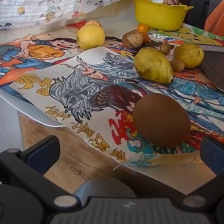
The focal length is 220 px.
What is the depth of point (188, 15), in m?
1.04
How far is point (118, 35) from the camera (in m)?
0.61
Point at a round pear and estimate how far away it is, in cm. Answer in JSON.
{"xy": [189, 55], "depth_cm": 41.5}
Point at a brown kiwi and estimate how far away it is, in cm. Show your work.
Pixel: (162, 120)
Opposite edges: (135, 105), (189, 136)
Span in the image = sqrt((189 - 135)**2 + (136 - 105)**2) = 62 px
Physical span ~ 6.4 cm
Depth = focal length * physical span / span in the image = 220 * 6.4 / 62 = 22.7 cm
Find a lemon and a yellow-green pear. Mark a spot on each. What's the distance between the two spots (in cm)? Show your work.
Lemon: pixel (90, 36), depth ~ 42.9 cm
Yellow-green pear: pixel (153, 65), depth ~ 33.8 cm
Difference in the image plane ~ 13.2 cm
Depth difference = 42.9 - 33.8 = 9.1 cm
Total distance = sqrt(difference in the image plane**2 + depth difference**2) = sqrt(13.2**2 + 9.1**2) = 16.0 cm
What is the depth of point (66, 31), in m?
0.53
